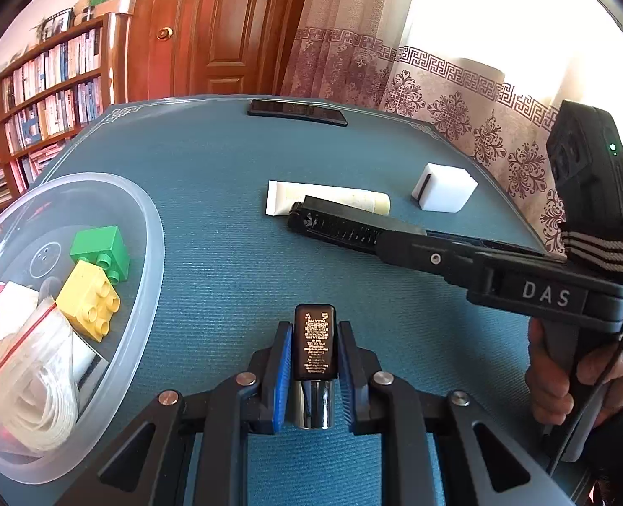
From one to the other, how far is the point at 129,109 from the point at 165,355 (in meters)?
0.50

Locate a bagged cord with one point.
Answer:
(28,379)

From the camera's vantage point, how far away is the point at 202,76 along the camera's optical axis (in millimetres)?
911

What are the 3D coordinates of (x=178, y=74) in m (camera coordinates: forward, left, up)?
(0.859, 0.608, 0.830)

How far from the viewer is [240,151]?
10.45 inches

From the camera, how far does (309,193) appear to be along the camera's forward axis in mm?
205

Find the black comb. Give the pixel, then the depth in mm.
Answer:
(338, 224), 175 mm

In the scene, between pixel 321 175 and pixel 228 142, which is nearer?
pixel 321 175

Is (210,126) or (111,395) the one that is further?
(210,126)

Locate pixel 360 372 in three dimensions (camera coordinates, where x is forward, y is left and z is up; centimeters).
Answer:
(8.0, -1.7, -4.1)

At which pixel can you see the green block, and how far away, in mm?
(102,245), 110 mm

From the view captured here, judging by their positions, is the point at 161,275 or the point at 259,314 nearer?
the point at 161,275

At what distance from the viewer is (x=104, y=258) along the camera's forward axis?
10.9 centimetres

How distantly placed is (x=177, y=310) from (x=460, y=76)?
2.374 ft

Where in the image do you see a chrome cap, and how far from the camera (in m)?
[313,404], 0.096 m

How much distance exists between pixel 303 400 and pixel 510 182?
515mm

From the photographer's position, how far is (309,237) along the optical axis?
188 millimetres

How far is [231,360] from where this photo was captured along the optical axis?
0.388ft

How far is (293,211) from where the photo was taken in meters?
0.18

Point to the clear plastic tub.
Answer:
(150,245)

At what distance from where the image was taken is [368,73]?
0.64 metres

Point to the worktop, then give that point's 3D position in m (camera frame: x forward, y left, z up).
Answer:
(216,245), at (0.168, 0.065, 0.006)

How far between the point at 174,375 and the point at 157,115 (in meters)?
0.41
